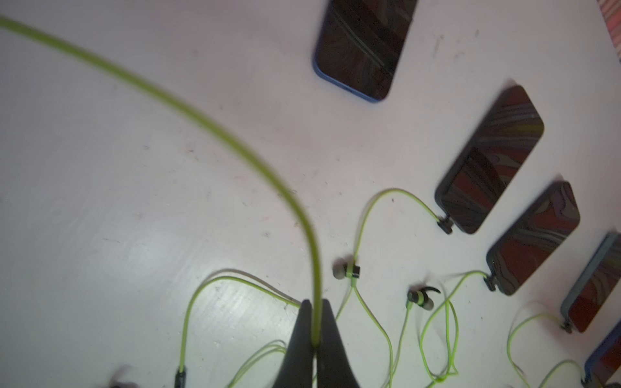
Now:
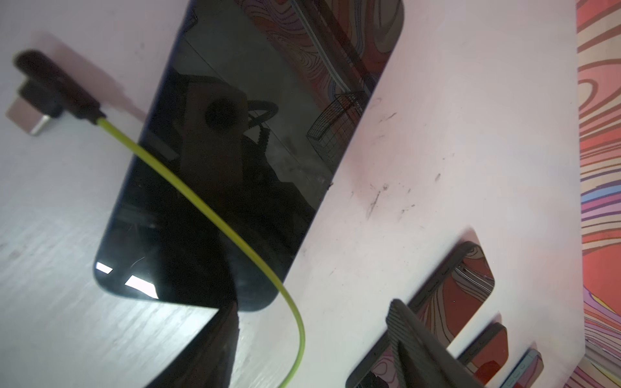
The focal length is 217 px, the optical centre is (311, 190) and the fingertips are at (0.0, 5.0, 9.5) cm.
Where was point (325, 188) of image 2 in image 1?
[409, 25]
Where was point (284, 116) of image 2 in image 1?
out of view
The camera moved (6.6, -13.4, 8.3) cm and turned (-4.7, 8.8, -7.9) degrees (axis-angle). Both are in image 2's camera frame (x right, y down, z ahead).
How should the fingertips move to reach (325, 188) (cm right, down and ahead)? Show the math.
Same point in image 1: (409, 25)
Lens distortion: small, but non-square pixels can throw off triangulation
Depth ≈ 10.1 cm
Right of the camera = (x - centre x) × depth / focal length = (325 - 311) × 10.1 / 217 = 0.7 cm
Down from the camera = (y - centre y) × depth / focal length = (188 - 190) × 10.1 / 217 = -0.1 cm
Offset = (right, down, depth) - fingertips = (0.7, -0.1, 10.1) - (0.0, 5.0, 9.5) = (0.7, -5.1, 0.6) cm
Between the fingers? no
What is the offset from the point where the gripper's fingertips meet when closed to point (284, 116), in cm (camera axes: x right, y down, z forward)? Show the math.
Same point in image 1: out of view, so can't triangulate
Depth ≈ 8.6 cm
Right of the camera ≈ -1.1 cm
Down from the camera ≈ -2.7 cm
Offset = (right, down, depth) - fingertips = (-1.1, -2.7, 8.6) - (0.0, 5.0, 9.5) = (-1.1, -7.7, -0.9) cm
Between the fingers? no
